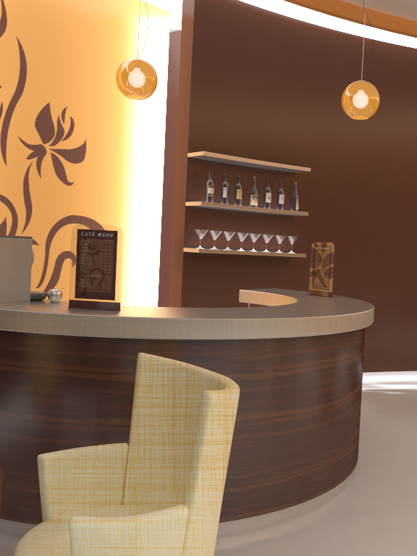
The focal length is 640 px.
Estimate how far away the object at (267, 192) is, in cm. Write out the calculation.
Endpoints: (269, 179), (267, 208)
Physical size ≈ 29.4 cm
Apparent size = sqrt((269 - 267)^2 + (208 - 179)^2) = 29 px
Depth = focal length * physical size / apparent size = 640 * 29.4 / 29 = 648.8 cm
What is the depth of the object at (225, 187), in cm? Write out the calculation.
Endpoints: (226, 173), (224, 204)
Physical size ≈ 28.9 cm
Apparent size = sqrt((226 - 224)^2 + (204 - 173)^2) = 31 px
Depth = focal length * physical size / apparent size = 640 * 28.9 / 31 = 596.6 cm
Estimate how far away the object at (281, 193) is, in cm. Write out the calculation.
Endpoints: (281, 181), (279, 209)
Physical size ≈ 28.8 cm
Apparent size = sqrt((281 - 279)^2 + (209 - 181)^2) = 28 px
Depth = focal length * physical size / apparent size = 640 * 28.8 / 28 = 658.3 cm
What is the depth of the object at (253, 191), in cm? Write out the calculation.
Endpoints: (255, 176), (252, 206)
Physical size ≈ 29.6 cm
Apparent size = sqrt((255 - 252)^2 + (206 - 176)^2) = 30 px
Depth = focal length * physical size / apparent size = 640 * 29.6 / 30 = 631.5 cm
